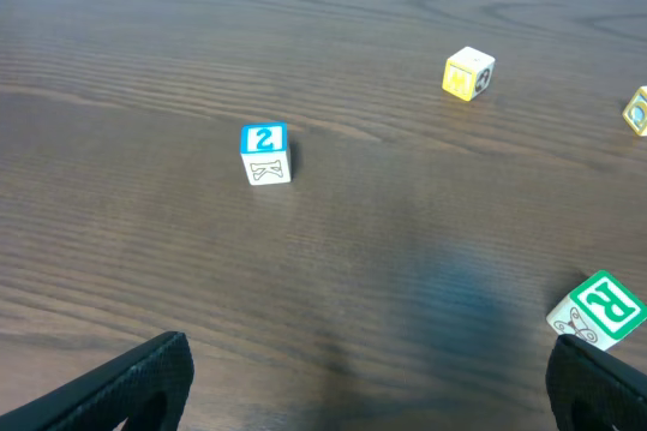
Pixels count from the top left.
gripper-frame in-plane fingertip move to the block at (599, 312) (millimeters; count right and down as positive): [+115, +54]
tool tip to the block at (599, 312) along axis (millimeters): 80
